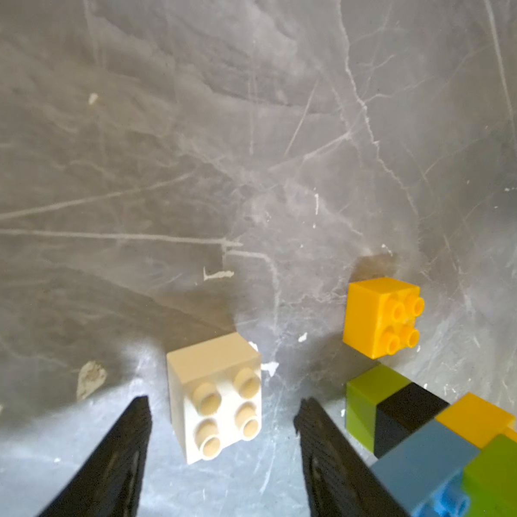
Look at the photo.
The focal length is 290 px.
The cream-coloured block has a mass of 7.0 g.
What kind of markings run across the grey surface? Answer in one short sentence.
Pale, irregular vein-like lines and streaks run across it.

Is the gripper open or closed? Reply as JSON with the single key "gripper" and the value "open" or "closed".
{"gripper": "open"}

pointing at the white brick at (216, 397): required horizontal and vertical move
0.1 centimeters to the left and 0.1 centimeters up

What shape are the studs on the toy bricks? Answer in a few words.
Round, like short cylinders

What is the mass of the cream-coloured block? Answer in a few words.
7.0 g

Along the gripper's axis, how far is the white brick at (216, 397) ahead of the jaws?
0.5 centimeters

